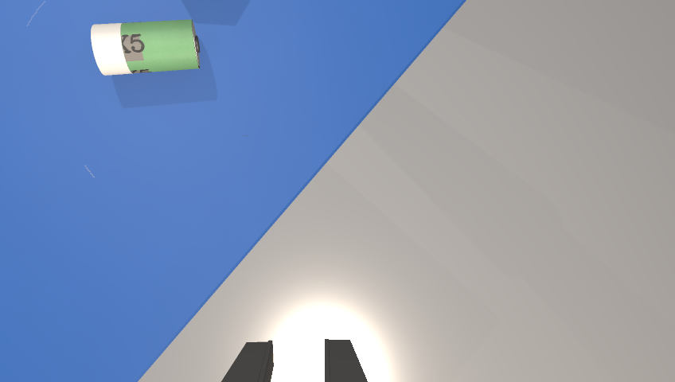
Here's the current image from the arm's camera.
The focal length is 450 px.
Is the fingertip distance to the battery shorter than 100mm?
no

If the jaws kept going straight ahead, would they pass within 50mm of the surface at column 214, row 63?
no

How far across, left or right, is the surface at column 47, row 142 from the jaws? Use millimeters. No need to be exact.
left: 145mm

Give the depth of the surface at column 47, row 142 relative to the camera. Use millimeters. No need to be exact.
252mm

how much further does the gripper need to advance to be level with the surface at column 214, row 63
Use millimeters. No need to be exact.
134mm

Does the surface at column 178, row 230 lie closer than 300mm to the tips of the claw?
yes

